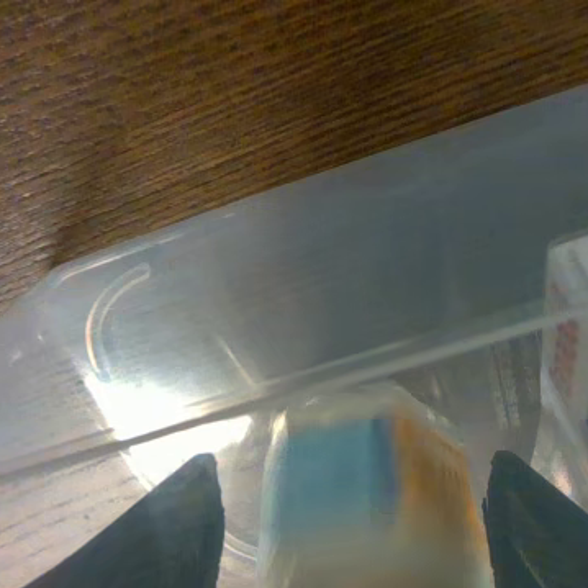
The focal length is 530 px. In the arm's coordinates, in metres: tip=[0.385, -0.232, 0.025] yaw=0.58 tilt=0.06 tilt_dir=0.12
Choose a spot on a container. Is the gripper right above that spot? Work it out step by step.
Container: at (352, 280)
Going straight down, the gripper lands at: (350, 374)
Error right in the image: about 0.001 m
Error up in the image: about 0.025 m
Image right, in the arm's axes = (cos(yaw), sin(yaw)) = (cos(0.58), sin(0.58)) = (0.836, 0.548)
Image up, in the arm's axes = (-sin(yaw), cos(yaw)) = (-0.548, 0.836)
Move = error right * image right + error up * image up = 0.001 * (0.836, 0.548) + 0.025 * (-0.548, 0.836) = (-0.013, 0.021) m
Goal = tip + move = (0.385, -0.232) + (-0.013, 0.021) = (0.372, -0.211) m
Length of the move = sqrt((-0.013)^2 + 0.021^2) = 0.025 m
Lined up (within 0.02 m)? 0.025 >= 0.02, so no
